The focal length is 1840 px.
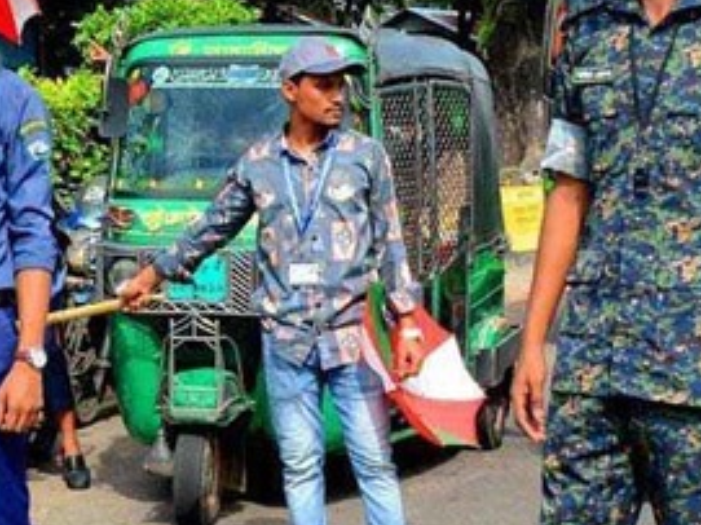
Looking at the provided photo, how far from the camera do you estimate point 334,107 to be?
6.12 meters

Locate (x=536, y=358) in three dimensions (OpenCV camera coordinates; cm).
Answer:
(39, 20, 400)

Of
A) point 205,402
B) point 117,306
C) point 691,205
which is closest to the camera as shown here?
point 691,205

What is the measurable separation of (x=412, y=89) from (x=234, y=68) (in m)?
0.95

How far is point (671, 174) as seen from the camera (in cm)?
379

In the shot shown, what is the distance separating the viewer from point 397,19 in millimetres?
31775

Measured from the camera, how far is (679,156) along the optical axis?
3.79 metres

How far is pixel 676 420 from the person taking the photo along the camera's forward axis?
3787 mm

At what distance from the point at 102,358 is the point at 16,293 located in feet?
15.6

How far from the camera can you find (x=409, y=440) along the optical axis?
29.1 ft

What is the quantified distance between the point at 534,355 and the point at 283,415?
2.22 meters

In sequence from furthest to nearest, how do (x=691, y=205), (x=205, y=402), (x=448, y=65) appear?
(x=448, y=65) > (x=205, y=402) > (x=691, y=205)

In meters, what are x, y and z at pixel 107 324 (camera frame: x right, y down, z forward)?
(-1.17, 0.30, 8.84)

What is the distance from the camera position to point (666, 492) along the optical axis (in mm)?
3840

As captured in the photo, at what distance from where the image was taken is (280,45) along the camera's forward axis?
796 cm

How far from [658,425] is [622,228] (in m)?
0.40

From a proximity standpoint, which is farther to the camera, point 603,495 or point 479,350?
point 479,350

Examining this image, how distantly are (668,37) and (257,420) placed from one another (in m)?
3.99

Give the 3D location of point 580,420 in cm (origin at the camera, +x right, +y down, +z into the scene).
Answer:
(47, 32, 387)

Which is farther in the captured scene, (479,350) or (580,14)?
(479,350)

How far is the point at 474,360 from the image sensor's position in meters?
9.07

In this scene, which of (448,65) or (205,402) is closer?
(205,402)

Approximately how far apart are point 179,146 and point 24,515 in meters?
3.83
